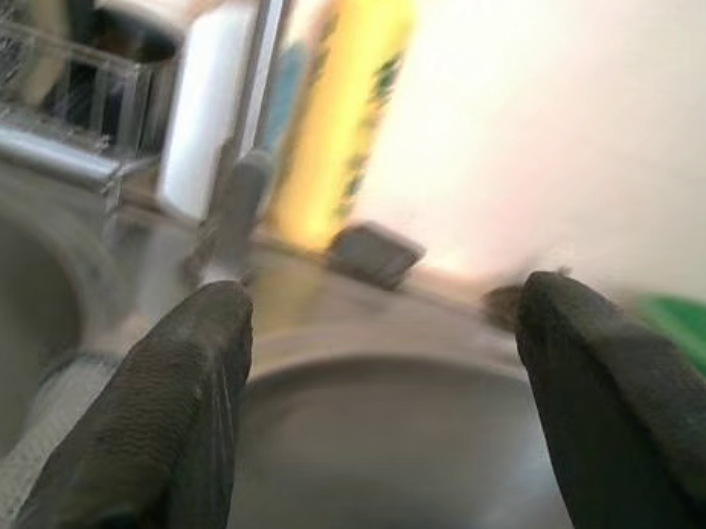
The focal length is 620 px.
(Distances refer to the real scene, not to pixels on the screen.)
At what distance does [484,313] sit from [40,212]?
289 millimetres

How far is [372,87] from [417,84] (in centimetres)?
3.7

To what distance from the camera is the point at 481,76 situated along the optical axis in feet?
1.334

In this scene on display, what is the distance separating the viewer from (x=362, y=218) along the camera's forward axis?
441 mm

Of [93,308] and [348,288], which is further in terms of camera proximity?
[348,288]

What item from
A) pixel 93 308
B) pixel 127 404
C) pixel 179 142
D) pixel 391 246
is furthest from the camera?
pixel 391 246

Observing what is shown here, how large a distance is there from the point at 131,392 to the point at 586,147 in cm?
41.0

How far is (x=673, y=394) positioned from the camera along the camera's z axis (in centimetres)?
6.6

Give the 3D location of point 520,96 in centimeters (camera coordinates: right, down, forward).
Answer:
(11.1, -11.1, 41.0)

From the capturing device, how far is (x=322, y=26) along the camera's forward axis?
0.378 meters

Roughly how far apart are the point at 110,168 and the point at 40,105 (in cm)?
5.5

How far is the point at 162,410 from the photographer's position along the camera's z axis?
6.3 cm

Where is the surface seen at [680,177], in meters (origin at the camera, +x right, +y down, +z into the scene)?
(0.224, -0.060, 0.427)

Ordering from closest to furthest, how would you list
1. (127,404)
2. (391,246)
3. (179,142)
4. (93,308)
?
(127,404)
(93,308)
(179,142)
(391,246)

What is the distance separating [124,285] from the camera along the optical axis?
31.8cm

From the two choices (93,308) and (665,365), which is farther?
(93,308)

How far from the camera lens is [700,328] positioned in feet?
1.434

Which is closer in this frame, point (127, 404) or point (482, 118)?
point (127, 404)

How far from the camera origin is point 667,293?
1.483ft

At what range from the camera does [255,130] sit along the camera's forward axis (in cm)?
32.3

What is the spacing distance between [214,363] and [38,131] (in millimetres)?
363

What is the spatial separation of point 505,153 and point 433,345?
14.5cm

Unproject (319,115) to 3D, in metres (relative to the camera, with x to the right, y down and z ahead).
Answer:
(-0.020, -0.091, 0.371)
